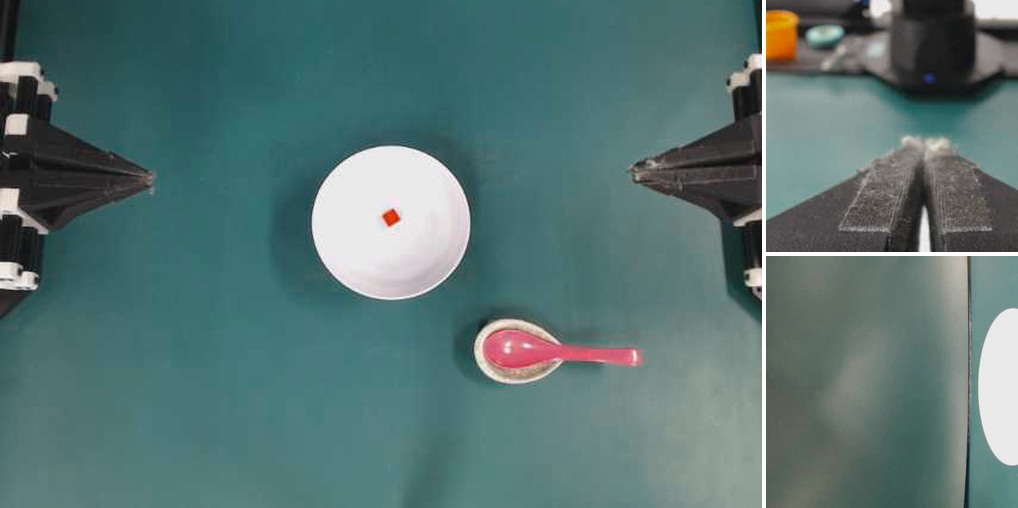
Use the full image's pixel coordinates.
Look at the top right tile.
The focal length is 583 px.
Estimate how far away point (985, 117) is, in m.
0.744
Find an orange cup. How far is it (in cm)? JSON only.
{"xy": [777, 33], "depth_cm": 83.4}
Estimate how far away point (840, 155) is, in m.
0.661
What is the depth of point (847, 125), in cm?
71.7
